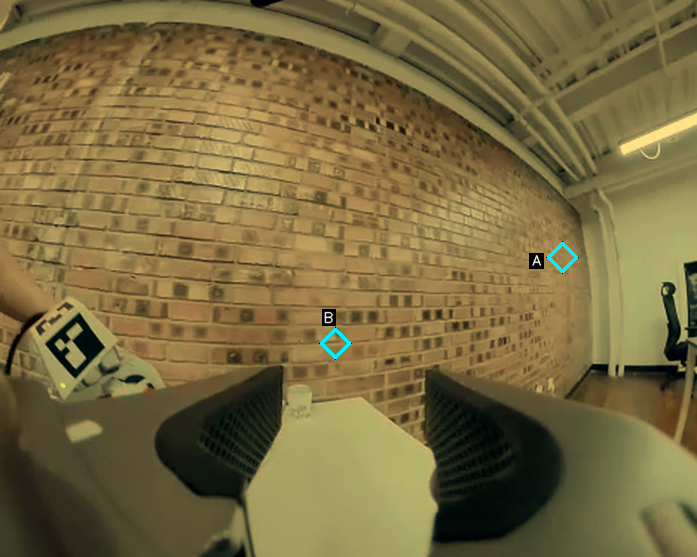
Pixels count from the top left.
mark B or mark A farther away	mark A
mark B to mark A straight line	96.1 inches
